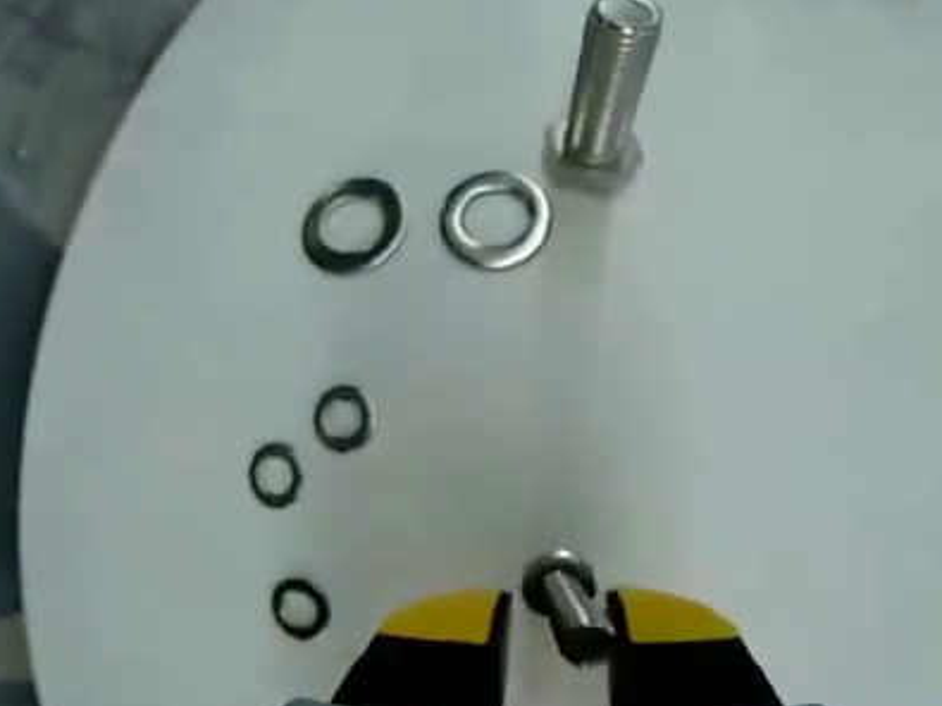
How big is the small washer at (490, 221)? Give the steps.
Real span ≈ 3.3 cm
Opposite edges: (442, 221), (549, 221)
Span in the image = 549 - 442 = 107 px
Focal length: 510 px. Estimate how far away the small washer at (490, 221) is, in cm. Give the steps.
Distance from the camera = focal length * real span / span in the image = 510 * 3.3 / 107 = 15.7 cm
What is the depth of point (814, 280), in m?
0.156
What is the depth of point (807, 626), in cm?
12.8
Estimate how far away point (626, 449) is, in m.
0.138
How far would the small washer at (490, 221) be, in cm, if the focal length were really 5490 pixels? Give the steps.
Distance from the camera = focal length * real span / span in the image = 5490 * 3.3 / 107 = 169.3 cm
